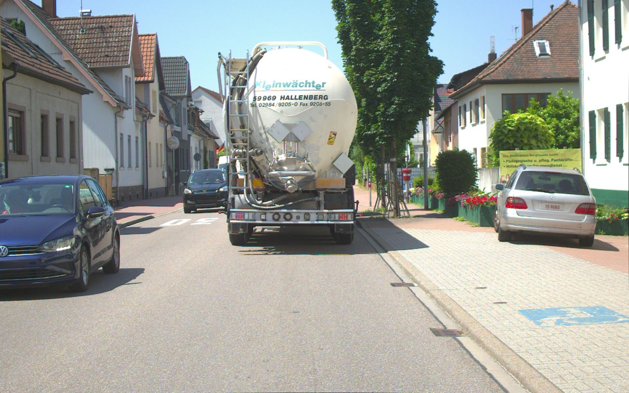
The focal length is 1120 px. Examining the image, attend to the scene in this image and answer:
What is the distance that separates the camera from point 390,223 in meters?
29.6

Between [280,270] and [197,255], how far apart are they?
3.43 m

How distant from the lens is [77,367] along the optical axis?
350 inches

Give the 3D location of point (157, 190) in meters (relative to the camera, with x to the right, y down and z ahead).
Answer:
(-8.19, -0.11, 59.39)

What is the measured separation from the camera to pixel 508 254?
1883cm

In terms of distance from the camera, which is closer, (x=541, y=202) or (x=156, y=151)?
(x=541, y=202)

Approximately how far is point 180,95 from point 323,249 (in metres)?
53.1

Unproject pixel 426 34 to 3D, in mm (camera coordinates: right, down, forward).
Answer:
(3111, -4296, 30685)

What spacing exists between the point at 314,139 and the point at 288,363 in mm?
11042

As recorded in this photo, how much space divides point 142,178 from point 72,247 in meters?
41.1

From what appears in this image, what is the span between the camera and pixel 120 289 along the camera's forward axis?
1499 cm

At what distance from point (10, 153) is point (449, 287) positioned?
19.9 meters

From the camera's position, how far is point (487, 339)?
10.2 meters

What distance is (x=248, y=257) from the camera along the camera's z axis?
64.1 ft

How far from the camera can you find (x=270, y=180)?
20418mm

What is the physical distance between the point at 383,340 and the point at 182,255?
10625 mm

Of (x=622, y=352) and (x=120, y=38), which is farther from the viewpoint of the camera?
(x=120, y=38)

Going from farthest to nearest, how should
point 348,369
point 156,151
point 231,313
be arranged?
point 156,151 > point 231,313 > point 348,369

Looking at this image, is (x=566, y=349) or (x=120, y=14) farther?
(x=120, y=14)

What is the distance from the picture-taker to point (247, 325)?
11.2m

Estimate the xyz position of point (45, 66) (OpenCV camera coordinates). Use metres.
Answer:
(-8.28, -3.89, 34.78)

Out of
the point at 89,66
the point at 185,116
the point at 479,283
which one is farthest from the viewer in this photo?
the point at 185,116

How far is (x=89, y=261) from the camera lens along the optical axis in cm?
1462
